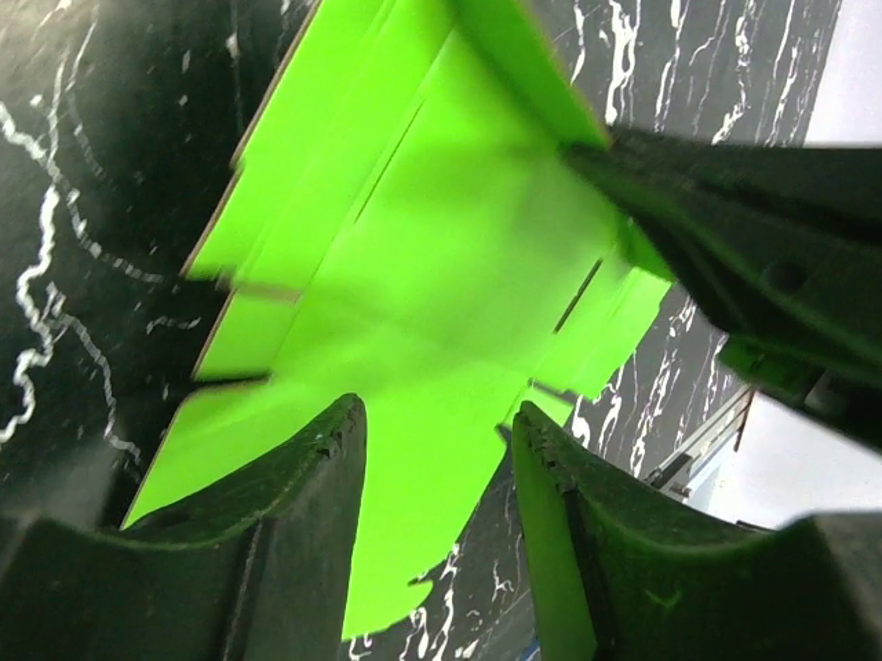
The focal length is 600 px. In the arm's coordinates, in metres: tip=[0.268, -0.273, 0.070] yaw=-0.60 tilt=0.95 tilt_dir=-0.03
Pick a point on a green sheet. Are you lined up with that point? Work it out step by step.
Green sheet: pixel (418, 251)
Spot straight below the gripper: (332, 360)
Gap right in the image ~ 0.027 m
Gap up in the image ~ 0.028 m
Image right, in the arm's axes = (cos(yaw), sin(yaw)) = (cos(-0.60), sin(-0.60)) = (0.825, -0.565)
Image up, in the arm's axes = (-sin(yaw), cos(yaw)) = (0.565, 0.825)
Move = gap right * image right + gap up * image up = 0.027 * (0.825, -0.565) + 0.028 * (0.565, 0.825) = (0.038, 0.008) m
New position = tip + move = (0.268, -0.273) + (0.038, 0.008) = (0.306, -0.265) m
Length of the move = sqrt(0.038**2 + 0.008**2) = 0.039 m
Lined up (within 0.02 m)? 0.039 >= 0.02, so no
